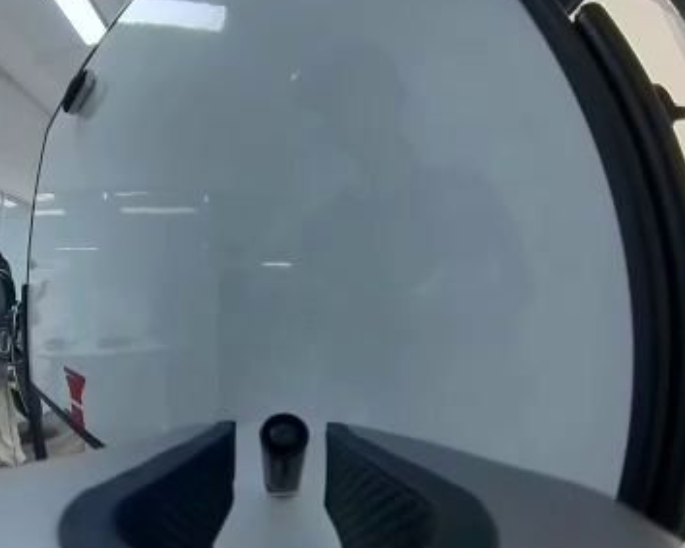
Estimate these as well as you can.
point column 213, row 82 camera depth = 23.1 centimetres.
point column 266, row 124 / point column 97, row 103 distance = 50.2 centimetres.
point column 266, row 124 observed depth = 19.8 centimetres.
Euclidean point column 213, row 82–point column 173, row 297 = 20.9 centimetres.
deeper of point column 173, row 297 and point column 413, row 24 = Point column 173, row 297.
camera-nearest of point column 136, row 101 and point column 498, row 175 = Point column 498, row 175.
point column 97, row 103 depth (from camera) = 39.1 centimetres.
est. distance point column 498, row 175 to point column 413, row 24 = 11.3 centimetres.
